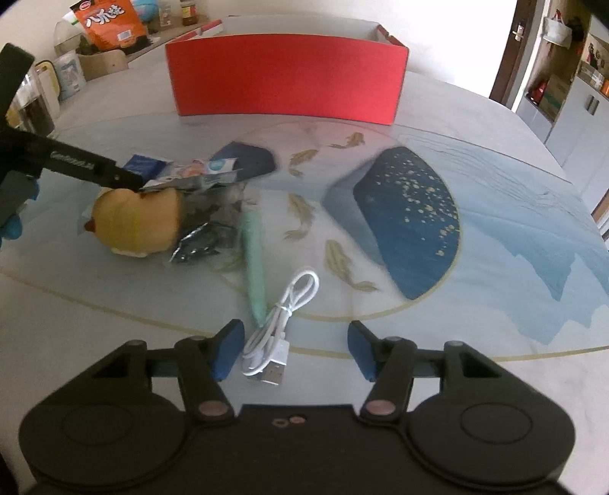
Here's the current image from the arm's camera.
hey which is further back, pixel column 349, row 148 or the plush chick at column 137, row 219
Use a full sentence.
Between the plush chick at column 137, row 219 and pixel column 349, row 148, the one that lies farther from the camera is pixel column 349, row 148.
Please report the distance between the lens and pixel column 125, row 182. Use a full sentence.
Seen from the camera, pixel column 125, row 182 lies at a depth of 0.199 metres.
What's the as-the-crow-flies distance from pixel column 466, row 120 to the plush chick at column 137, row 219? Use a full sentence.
The Euclidean distance from pixel column 466, row 120 to the plush chick at column 137, row 219 measures 0.468 metres.
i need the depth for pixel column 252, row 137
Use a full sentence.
The camera is separated from pixel column 252, row 137 by 0.288 metres.
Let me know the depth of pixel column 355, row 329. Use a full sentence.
The camera is separated from pixel column 355, row 329 by 0.120 metres.
